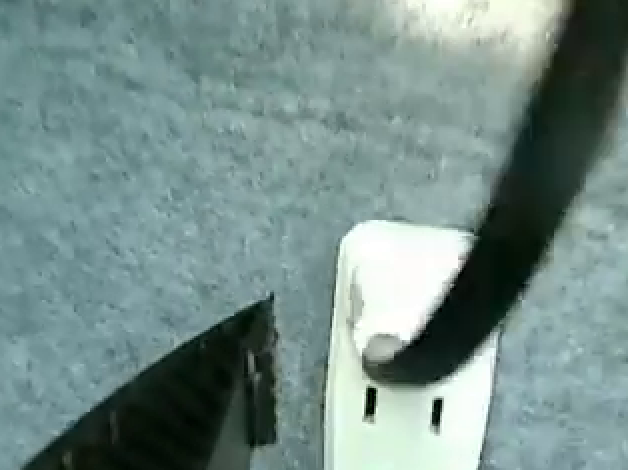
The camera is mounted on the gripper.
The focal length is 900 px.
Prompt: Give me the range from the camera to the socket located at (409, 413).
Response: around 15.9 cm

Prompt: Say the depth of the surface at (529, 383).
Response: around 17.2 cm

Prompt: Which is the far one, the surface at (117, 289) or the surface at (513, 55)?
Response: the surface at (117, 289)

